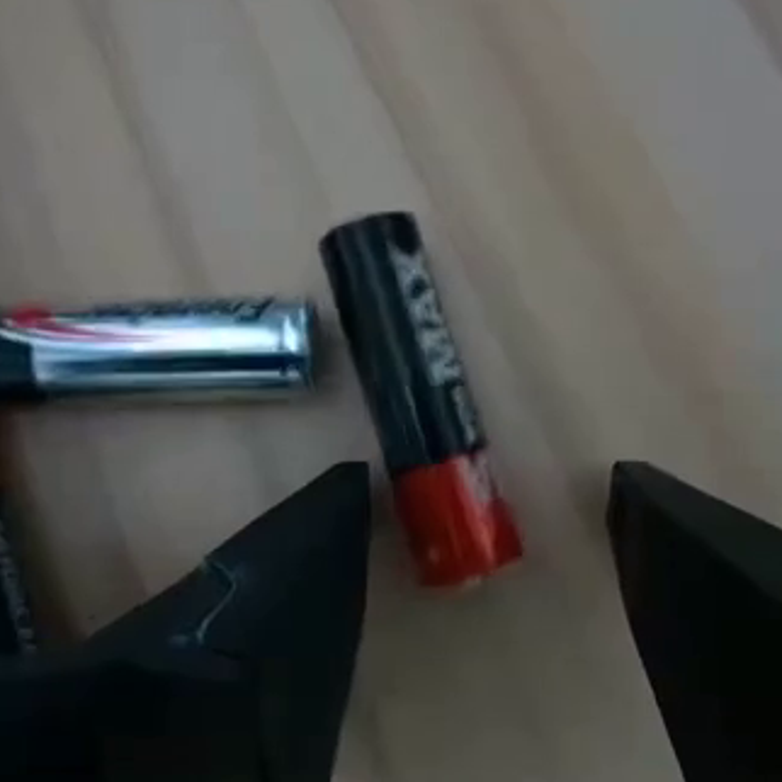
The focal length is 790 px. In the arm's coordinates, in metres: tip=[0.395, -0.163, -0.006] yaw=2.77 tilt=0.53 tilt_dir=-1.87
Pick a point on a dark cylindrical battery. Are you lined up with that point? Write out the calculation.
Dark cylindrical battery: at (457, 518)
Where the gripper would land: (489, 494)
Gap right in the picture ≈ -0.004 m
Gap up in the picture ≈ -0.003 m
Picture right, in the arm's axes = (cos(yaw), sin(yaw)) = (cos(2.77), sin(2.77)) = (-0.932, 0.363)
Picture up, in the arm's axes = (-sin(yaw), cos(yaw)) = (-0.363, -0.932)
Move = gap right * picture right + gap up * picture up = -0.004 * (-0.932, 0.363) + (-0.003) * (-0.363, -0.932) = (0.005, 0.001) m
Target = tip + move = (0.395, -0.163) + (0.005, 0.001) = (0.400, -0.162) m
Length of the move = sqrt(0.005^2 + 0.001^2) = 0.005 m
Lined up (within 0.02 m)? 0.005 < 0.02, so yes
